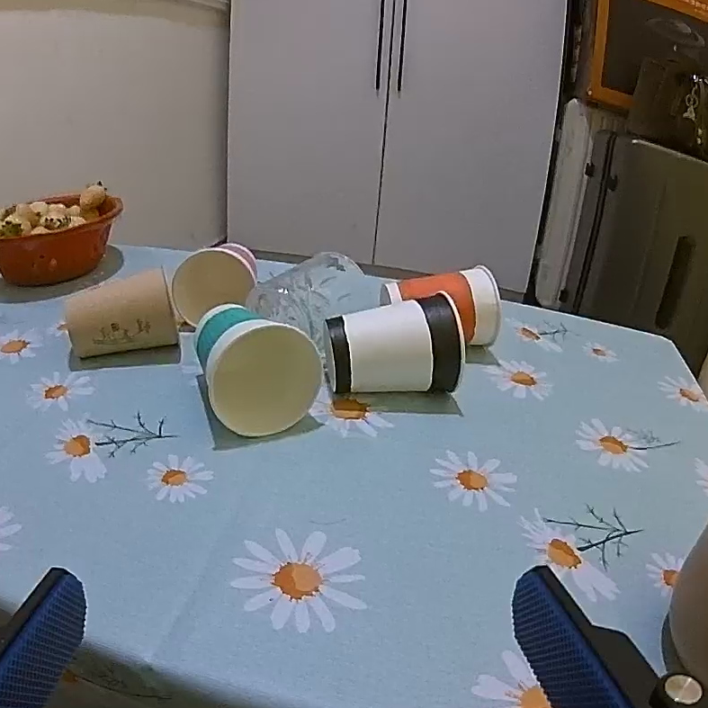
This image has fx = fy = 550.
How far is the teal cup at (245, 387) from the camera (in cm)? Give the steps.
Physical size ~ 7.4 cm
Endpoints: (227, 430), (274, 321)
Size in pixels = sqrt((274 - 227)**2 + (430 - 321)**2) = 119 px
Distance = focal length * physical size / size in pixels = 550 * 7.4 / 119 = 34.2 cm
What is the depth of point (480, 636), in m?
0.237
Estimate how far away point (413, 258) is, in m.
1.680
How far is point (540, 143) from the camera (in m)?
1.351
